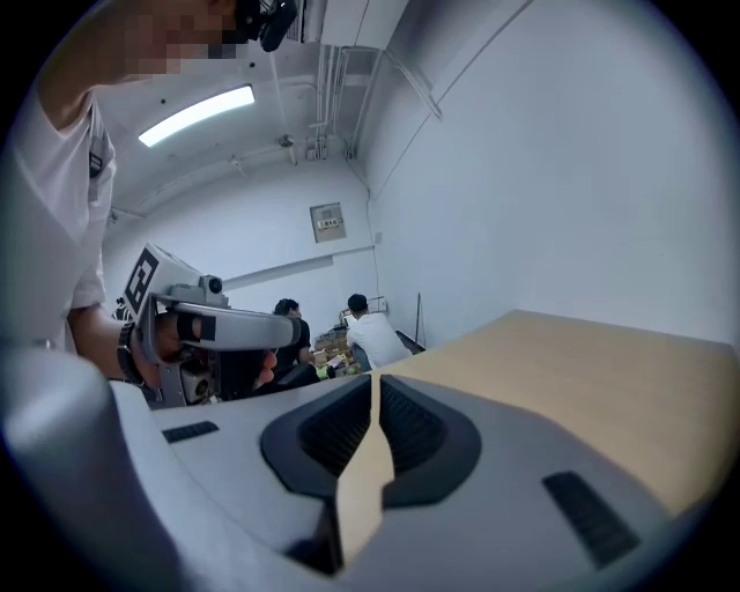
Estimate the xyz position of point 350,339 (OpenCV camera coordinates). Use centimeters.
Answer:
(-19.7, 41.7, 149.5)

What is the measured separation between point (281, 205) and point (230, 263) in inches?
42.23

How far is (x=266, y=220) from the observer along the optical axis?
2071mm

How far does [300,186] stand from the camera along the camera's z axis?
6.956 ft

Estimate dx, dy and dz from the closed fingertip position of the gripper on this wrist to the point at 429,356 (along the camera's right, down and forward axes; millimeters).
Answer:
(202, 172, 464)

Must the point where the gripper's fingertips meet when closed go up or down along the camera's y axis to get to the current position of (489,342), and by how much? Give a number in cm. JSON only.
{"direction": "down", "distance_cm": 12.8}

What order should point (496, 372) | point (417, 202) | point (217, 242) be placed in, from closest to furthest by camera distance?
point (496, 372) < point (417, 202) < point (217, 242)

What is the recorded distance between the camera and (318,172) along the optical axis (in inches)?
84.74

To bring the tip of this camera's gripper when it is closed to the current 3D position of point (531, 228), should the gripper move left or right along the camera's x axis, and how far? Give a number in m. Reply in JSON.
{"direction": "right", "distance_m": 0.677}

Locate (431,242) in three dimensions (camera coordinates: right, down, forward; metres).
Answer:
(0.459, -0.392, 1.307)

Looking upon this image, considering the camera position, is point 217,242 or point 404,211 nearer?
point 404,211

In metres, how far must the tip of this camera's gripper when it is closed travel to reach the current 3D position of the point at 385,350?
1.353

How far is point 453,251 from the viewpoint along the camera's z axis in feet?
3.619

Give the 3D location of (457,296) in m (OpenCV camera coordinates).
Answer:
(0.602, 0.033, 1.183)

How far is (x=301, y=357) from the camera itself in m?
1.146

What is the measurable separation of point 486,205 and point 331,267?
2.014m

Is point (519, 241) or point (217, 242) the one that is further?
point (217, 242)

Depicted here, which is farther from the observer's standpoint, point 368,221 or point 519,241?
point 368,221

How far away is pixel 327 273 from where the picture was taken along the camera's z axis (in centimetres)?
238.8

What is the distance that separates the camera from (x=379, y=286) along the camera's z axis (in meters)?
2.550

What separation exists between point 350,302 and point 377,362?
1.864 ft

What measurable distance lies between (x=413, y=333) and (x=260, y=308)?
6.904ft

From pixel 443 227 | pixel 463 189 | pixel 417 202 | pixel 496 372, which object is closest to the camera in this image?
pixel 496 372

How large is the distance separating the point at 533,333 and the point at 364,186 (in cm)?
258.4

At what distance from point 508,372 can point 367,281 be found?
2213mm

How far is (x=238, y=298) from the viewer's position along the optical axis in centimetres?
213.3

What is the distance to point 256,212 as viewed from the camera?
6.632 ft
